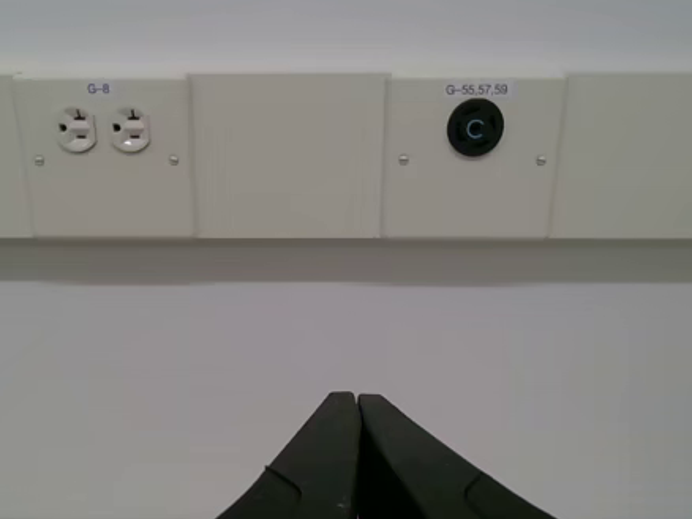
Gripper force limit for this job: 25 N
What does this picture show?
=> It shows a pale wall with a horizontal strip of electrical outlets, and the dark tips of a gripper at the bottom.
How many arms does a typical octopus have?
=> Eight arms
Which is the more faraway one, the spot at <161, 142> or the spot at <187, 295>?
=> It's the spot at <187, 295>.
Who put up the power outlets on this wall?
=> The photo can't tell me that.
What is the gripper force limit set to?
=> The gripper force limit is 25 N.
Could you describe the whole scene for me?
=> A cream-coloured panel with labelled electrical sockets runs across a plain, light wall. On the left is a pair of white outlets, and further right is a round black socket. Two dark gripper fingers point up from the bottom edge.
